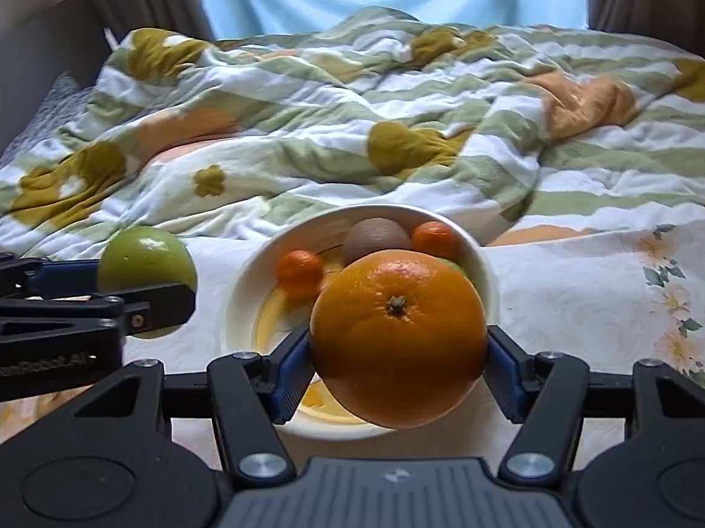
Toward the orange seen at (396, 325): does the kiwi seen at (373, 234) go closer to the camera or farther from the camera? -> closer
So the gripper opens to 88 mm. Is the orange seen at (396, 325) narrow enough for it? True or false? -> True.
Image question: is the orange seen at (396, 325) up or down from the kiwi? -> down
